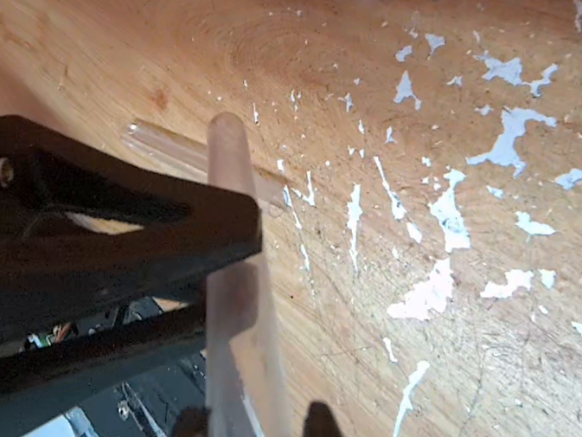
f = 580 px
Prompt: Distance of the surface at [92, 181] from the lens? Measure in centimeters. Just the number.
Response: 14.0

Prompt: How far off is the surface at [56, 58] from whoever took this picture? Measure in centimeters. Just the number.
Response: 47.1

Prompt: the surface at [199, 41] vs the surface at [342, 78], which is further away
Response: surface at [199, 41]

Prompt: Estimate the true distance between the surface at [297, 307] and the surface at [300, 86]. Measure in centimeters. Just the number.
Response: 10.7

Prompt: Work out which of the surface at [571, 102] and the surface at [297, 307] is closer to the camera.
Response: surface at [571, 102]

